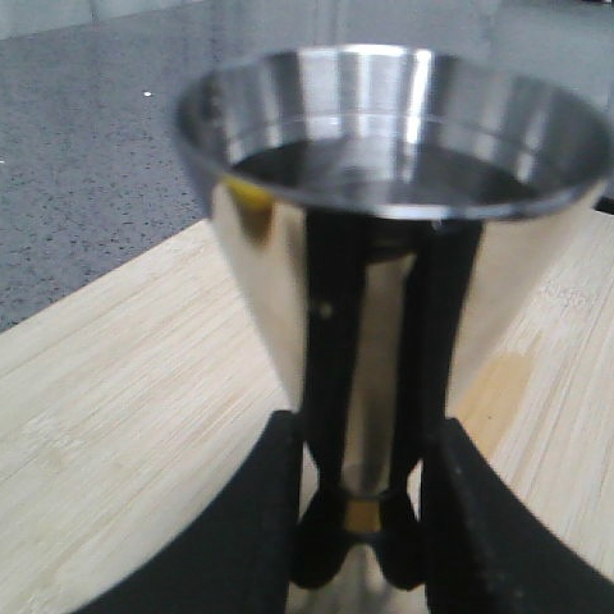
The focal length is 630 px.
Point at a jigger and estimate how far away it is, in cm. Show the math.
Location: (393, 191)
Opposite edges: (367, 45), (367, 545)
Apparent size = 545 - 45 = 500 px
Physical size ≈ 8.8 cm
Distance = focal length × physical size / apparent size = 630 × 8.8 / 500 = 11.1 cm
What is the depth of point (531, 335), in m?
0.225
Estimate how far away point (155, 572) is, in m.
0.066
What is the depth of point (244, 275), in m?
0.082
